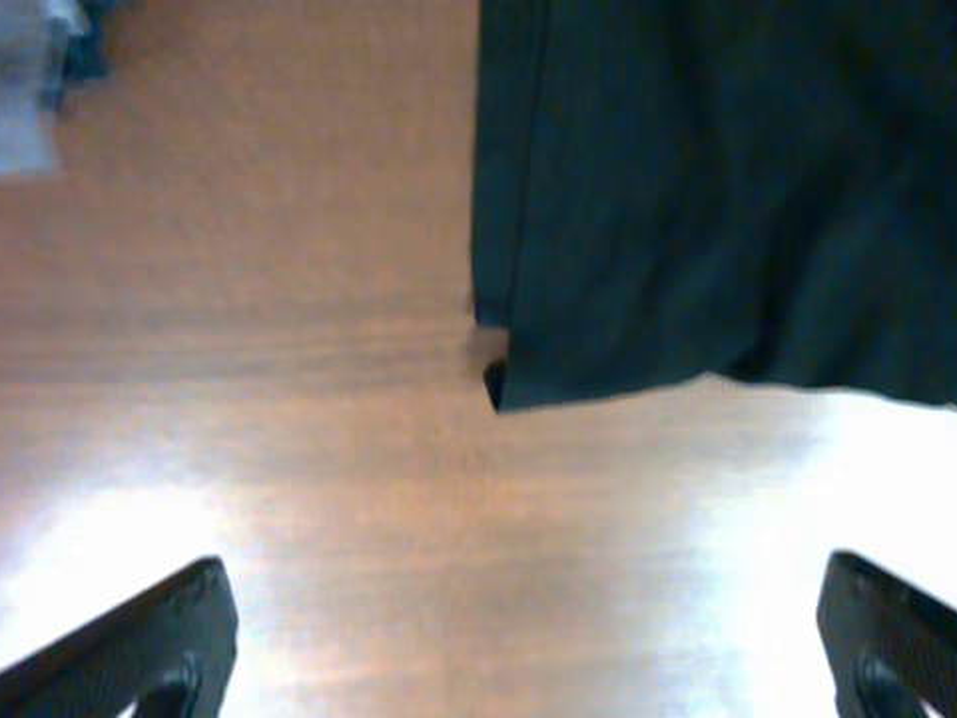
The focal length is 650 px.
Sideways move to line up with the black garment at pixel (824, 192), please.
13.4 centimeters right

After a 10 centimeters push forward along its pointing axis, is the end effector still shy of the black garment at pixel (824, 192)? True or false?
true

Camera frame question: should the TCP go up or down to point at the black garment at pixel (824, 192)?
up

